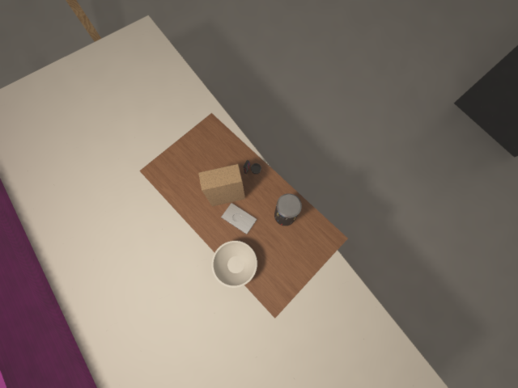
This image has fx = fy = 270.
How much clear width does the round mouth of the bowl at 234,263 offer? Approx. 113 millimetres
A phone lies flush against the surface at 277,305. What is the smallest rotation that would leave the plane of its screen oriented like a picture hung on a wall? Approx. 90°
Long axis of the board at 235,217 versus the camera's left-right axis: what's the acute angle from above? Approx. 33°
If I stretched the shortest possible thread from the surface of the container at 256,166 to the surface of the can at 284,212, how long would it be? Approx. 125 millimetres
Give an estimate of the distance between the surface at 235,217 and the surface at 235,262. Approx. 133 millimetres
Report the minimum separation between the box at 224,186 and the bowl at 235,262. Approx. 126 millimetres
